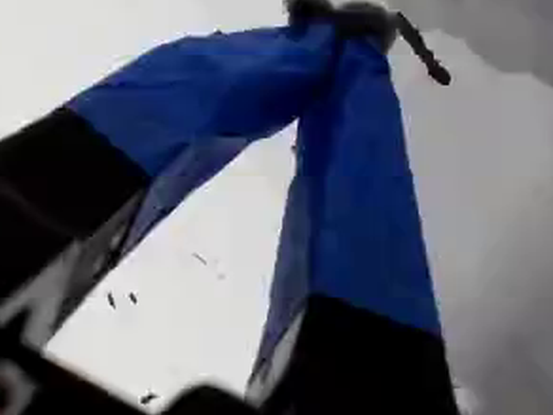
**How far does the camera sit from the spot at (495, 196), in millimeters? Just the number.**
181

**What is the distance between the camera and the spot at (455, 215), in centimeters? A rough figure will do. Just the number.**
19

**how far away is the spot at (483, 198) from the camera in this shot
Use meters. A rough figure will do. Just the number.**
0.18

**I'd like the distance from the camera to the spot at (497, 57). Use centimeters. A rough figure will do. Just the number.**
17

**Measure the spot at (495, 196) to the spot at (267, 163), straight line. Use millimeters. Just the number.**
58

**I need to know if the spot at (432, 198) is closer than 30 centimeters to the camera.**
Yep.

